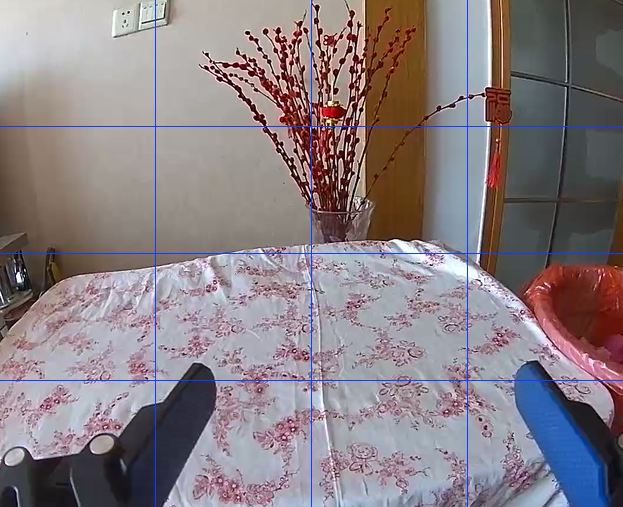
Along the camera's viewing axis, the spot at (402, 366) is 31.4 cm out.
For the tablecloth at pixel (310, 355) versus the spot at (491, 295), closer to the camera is the tablecloth at pixel (310, 355).
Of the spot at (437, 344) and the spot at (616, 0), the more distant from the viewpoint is the spot at (616, 0).
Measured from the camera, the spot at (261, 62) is 81.9 cm away.
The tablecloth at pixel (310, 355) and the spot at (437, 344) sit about 12.7 cm from each other.
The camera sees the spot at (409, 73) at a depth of 82.5 cm.
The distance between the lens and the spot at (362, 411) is 26.3 cm.
